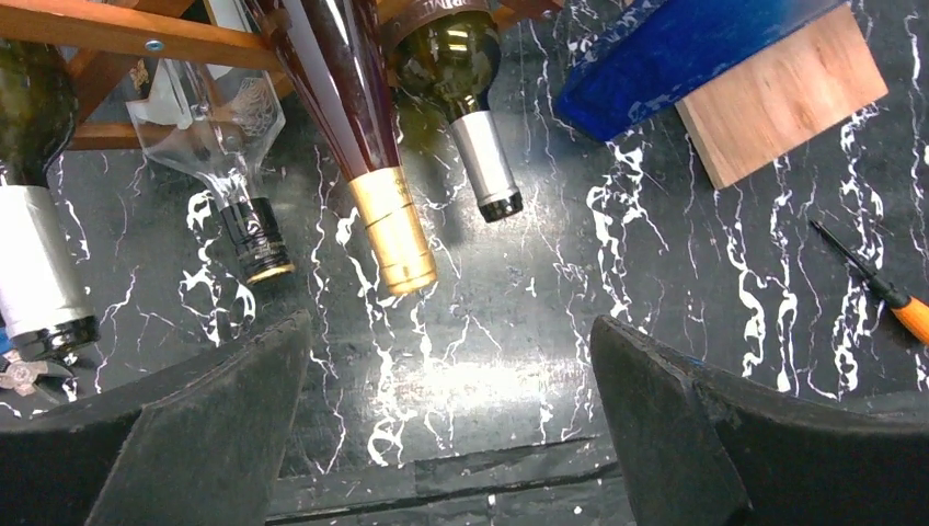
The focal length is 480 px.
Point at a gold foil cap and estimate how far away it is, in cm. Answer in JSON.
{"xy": [378, 189], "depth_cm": 23.2}
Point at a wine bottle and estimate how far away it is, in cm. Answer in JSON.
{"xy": [320, 32], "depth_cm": 21.9}
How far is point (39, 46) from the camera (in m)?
0.198
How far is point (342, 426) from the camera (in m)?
0.365
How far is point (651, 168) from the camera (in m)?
0.427
